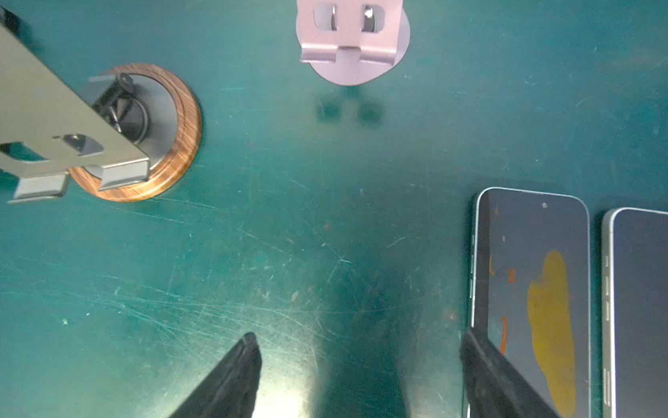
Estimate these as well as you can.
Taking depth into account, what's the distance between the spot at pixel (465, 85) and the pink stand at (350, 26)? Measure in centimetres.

9.4 cm

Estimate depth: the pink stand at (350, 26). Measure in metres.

0.151 m

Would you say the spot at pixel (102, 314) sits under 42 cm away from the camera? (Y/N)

Y

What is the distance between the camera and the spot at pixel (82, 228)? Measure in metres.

0.197 m

